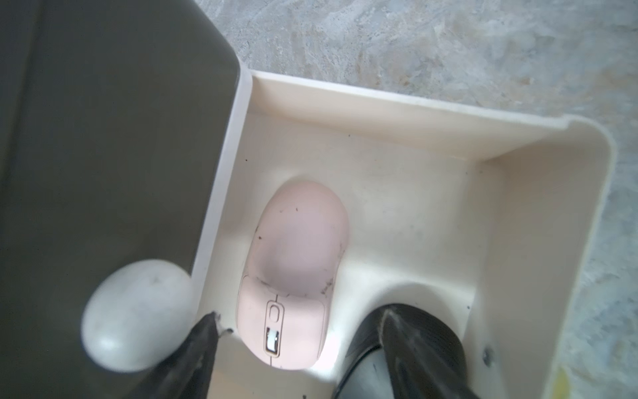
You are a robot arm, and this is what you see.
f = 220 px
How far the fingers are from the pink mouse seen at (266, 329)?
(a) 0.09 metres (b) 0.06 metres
(b) 0.06 metres
